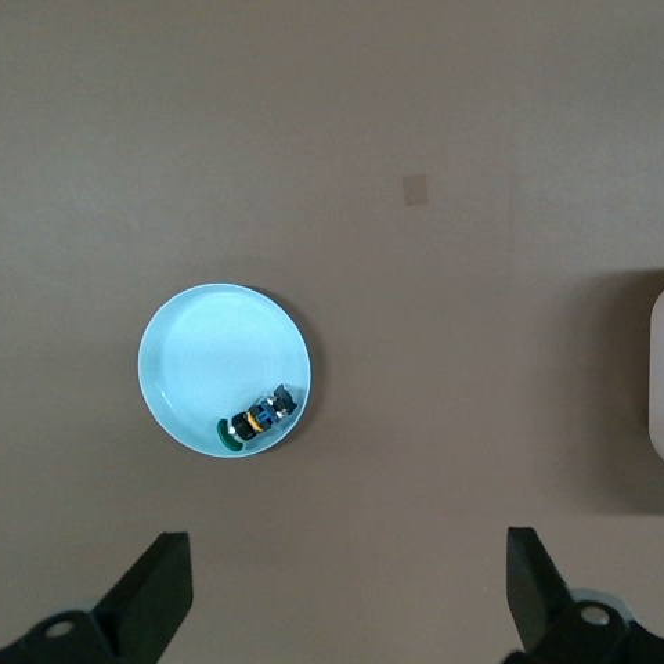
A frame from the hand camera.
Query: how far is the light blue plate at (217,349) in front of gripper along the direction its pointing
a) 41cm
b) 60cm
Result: a) 41cm
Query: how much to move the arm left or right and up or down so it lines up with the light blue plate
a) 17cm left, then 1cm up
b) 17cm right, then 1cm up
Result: a) 17cm left, then 1cm up
